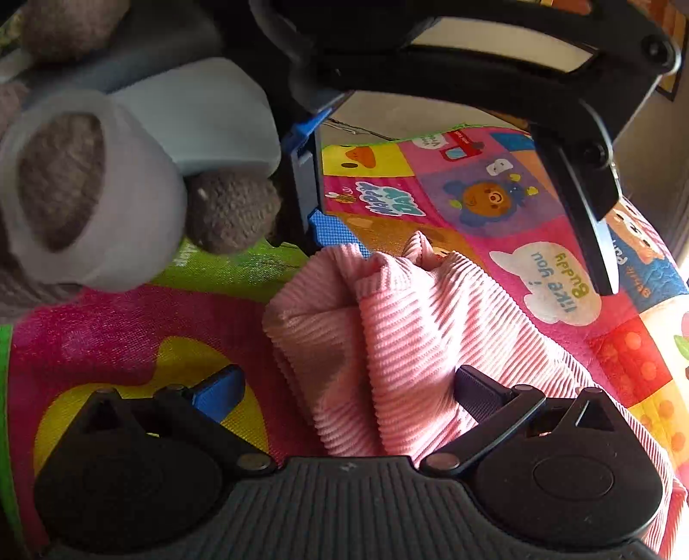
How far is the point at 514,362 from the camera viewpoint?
0.542 feet

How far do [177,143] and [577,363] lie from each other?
25.3 cm

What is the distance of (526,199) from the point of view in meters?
0.445

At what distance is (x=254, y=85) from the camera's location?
0.069m

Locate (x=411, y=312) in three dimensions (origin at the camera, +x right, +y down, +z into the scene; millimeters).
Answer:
(27, 9, 137)

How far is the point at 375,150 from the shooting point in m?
0.616

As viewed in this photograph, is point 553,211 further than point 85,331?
Yes

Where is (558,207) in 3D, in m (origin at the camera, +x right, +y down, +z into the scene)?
(0.324, -0.129, 0.409)

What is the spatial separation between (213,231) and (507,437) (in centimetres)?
8.3

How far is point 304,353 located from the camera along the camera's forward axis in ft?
0.464

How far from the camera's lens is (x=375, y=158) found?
1.949ft

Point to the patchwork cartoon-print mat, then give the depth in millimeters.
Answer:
(128,336), 146 millimeters

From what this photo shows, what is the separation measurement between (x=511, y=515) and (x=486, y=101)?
0.080 metres

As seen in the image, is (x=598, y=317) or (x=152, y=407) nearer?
(x=152, y=407)

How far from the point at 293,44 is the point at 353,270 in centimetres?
9.5

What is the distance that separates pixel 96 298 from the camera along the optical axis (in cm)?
15.1

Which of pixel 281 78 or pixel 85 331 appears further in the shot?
pixel 85 331

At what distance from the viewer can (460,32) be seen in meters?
1.049
